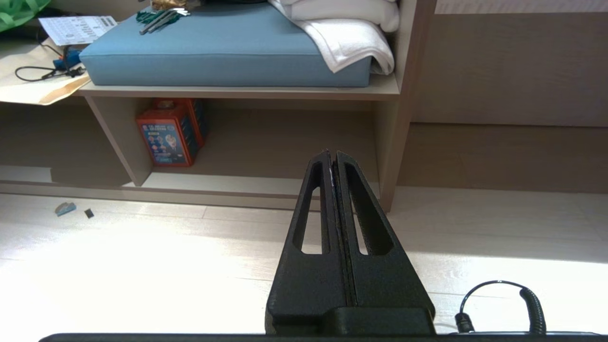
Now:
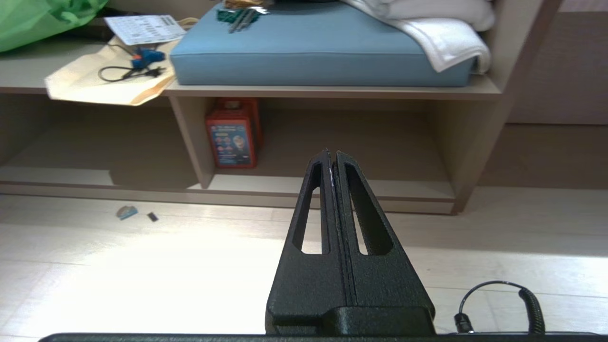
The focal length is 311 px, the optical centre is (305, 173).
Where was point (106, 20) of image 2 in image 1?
[40, 20]
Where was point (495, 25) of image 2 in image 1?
[399, 26]
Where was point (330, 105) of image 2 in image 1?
[277, 105]
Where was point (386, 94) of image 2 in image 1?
[289, 94]
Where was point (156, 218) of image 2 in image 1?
[91, 215]
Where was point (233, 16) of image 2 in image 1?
[152, 18]
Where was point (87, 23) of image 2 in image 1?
[23, 23]
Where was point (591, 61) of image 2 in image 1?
[530, 62]
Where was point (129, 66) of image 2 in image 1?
[50, 66]
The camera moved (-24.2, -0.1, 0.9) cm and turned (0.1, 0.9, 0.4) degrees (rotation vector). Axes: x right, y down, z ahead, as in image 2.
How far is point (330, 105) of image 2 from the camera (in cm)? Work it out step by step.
In image 1: (277, 105)
Lens distortion: small
Corrected for the turn = (277, 105) rotated by (-0.1, -0.9, -0.4) degrees = (272, 106)
Parallax in x = 272 - 330 = -58 px
Pixels from centre = 272 - 305 = -33 px
Depth = (focal length * move right - pixels from centre * move ahead) / parallax = (311 * (-24.2) - (-33) * 0.9) / (-58) = (-7526.2 - (-29.7)) / (-58) = -7496.5 / (-58) = 129.2 cm
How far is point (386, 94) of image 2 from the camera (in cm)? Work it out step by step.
In image 1: (289, 94)
Lens distortion: small
Corrected for the turn = (289, 94) rotated by (-0.1, -0.9, -0.4) degrees = (284, 95)
Parallax in x = 284 - 386 = -102 px
Pixels from centre = 284 - 305 = -21 px
Depth = (focal length * move right - pixels from centre * move ahead) / parallax = (311 * (-24.2) - (-21) * 0.9) / (-102) = (-7526.2 - (-18.9)) / (-102) = -7507.3 / (-102) = 73.6 cm
